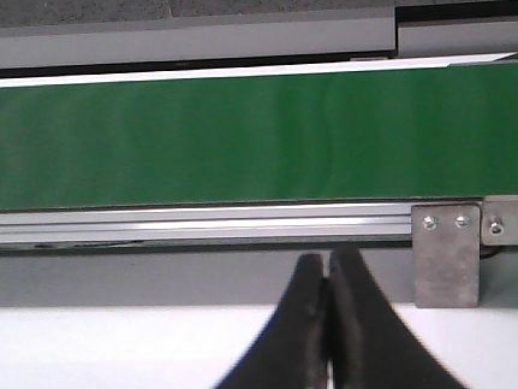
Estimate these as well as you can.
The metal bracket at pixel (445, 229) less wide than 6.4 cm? Yes
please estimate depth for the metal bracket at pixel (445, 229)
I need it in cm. ~28.9 cm
